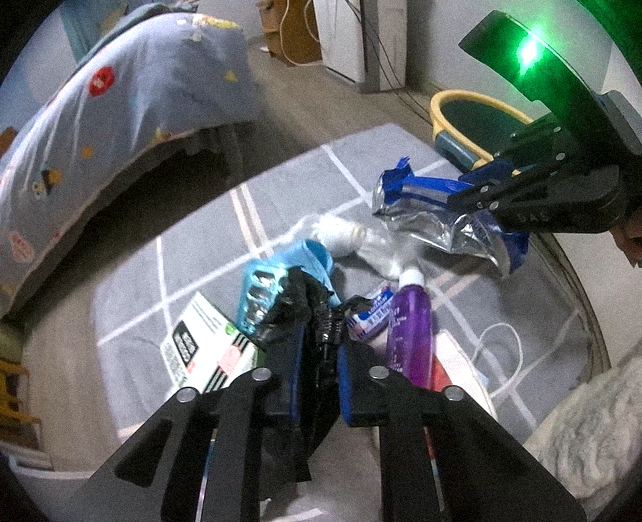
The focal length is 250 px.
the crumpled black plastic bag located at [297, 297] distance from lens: 154 millimetres.
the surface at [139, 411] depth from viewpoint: 171 millimetres.
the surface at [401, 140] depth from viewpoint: 294 millimetres.
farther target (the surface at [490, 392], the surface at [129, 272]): The surface at [129, 272].
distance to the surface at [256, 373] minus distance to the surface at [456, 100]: -240 millimetres.
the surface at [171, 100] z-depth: 360 millimetres.
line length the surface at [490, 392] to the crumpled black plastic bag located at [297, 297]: 179 millimetres.
